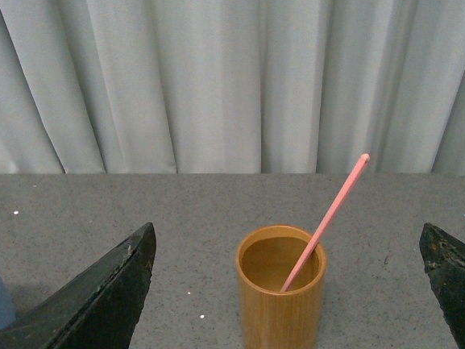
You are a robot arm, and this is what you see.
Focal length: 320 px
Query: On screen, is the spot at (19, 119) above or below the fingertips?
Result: above
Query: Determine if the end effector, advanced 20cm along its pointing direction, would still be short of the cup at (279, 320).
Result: no
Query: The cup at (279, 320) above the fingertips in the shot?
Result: no
